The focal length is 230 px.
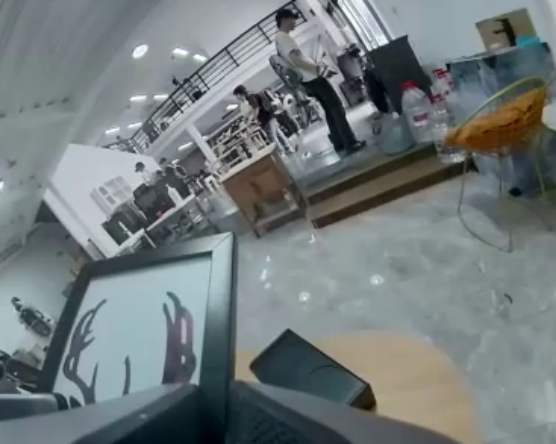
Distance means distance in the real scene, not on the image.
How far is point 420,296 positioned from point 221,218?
2423 millimetres

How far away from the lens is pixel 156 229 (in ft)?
8.828

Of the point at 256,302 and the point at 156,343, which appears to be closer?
the point at 156,343

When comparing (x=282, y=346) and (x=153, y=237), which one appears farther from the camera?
(x=153, y=237)

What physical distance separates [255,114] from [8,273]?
19.227ft

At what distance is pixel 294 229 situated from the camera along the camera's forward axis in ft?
7.603

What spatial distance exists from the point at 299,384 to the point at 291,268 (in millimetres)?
1368

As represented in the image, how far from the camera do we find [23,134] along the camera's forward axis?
1725mm

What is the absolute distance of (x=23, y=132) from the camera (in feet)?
5.620

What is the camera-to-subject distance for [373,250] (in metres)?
1.493

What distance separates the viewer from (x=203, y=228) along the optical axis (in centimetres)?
292.0

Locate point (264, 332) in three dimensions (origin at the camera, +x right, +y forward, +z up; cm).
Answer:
(-6.0, 127.6, -66.5)

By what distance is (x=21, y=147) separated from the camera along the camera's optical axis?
184.5 cm

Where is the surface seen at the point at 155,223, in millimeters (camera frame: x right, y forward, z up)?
(-1564, 2654, 26)

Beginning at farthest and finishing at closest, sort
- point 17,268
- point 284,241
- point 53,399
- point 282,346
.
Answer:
point 17,268
point 284,241
point 282,346
point 53,399

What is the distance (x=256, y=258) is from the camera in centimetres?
217.9

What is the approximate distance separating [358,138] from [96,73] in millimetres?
3276

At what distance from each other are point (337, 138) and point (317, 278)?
1878mm

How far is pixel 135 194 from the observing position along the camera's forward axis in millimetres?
3623

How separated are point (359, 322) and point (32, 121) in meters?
3.597

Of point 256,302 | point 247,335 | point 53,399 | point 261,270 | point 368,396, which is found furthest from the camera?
point 261,270

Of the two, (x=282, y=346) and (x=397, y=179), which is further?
(x=397, y=179)

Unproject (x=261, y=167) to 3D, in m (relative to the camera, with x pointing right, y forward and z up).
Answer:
(-0.150, 2.228, 0.527)
